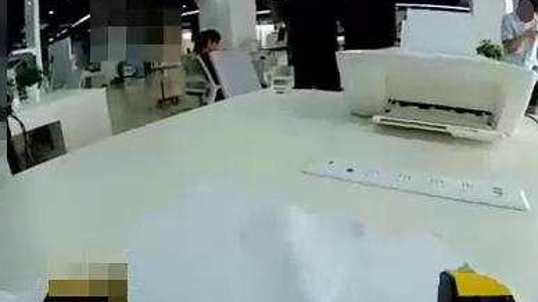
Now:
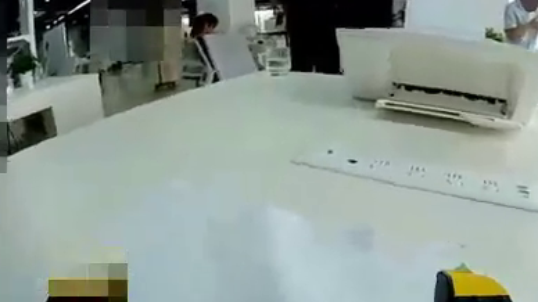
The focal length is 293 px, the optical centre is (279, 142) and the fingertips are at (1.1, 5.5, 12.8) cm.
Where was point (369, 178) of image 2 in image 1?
[366, 184]
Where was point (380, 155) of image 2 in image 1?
[376, 165]
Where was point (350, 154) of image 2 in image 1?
[348, 164]
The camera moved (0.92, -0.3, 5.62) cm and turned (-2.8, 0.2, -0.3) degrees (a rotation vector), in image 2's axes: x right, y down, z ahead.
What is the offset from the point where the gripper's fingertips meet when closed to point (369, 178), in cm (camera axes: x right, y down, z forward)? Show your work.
Match in image 1: (366, 184)
Lens distortion: small
Corrected for the turn = (366, 184) rotated by (2.8, -0.2, 0.3) degrees = (364, 170)
Shift in y = 170 − 178 = -8 px, too small to triangulate
Depth ≈ 28.4 cm
Right of the camera ≈ 9.0 cm
Down from the camera ≈ 3.6 cm
Offset = (right, down, depth) − fingertips = (9.0, 3.6, 28.4) − (1.1, 5.5, 12.8) = (7.9, -1.9, 15.6) cm
Is that point where the fingertips would close? no
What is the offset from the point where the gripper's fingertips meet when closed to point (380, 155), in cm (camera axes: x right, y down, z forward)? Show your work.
Match in image 1: (376, 165)
Lens distortion: small
Corrected for the turn = (376, 165) rotated by (2.8, -0.2, 0.3) degrees = (375, 151)
Shift in x = 375 − 380 = -5 px, too small to triangulate
Depth ≈ 33.0 cm
Right of the camera ≈ 11.9 cm
Down from the camera ≈ 1.6 cm
Offset = (right, down, depth) − fingertips = (11.9, 1.6, 33.0) − (1.1, 5.5, 12.8) = (10.8, -3.9, 20.2) cm
Is that point where the fingertips would close? no
